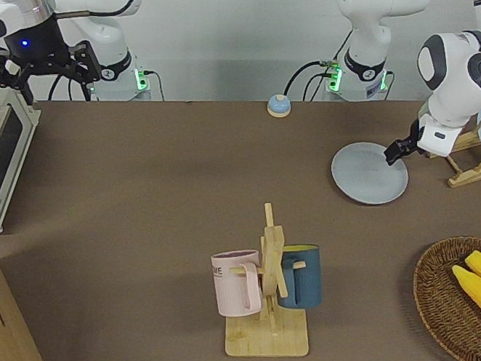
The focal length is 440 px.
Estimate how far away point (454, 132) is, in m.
0.905
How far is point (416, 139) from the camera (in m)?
0.984
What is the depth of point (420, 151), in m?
1.113
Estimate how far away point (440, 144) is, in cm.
90.1
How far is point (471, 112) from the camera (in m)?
0.846
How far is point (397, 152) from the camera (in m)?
1.007
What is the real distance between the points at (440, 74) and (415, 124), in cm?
14.7
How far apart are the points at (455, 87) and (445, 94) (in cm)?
3.1
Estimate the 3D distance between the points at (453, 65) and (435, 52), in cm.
4.7
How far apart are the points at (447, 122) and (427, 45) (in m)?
0.157
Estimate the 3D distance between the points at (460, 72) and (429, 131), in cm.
13.7
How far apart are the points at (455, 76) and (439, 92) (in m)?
0.055
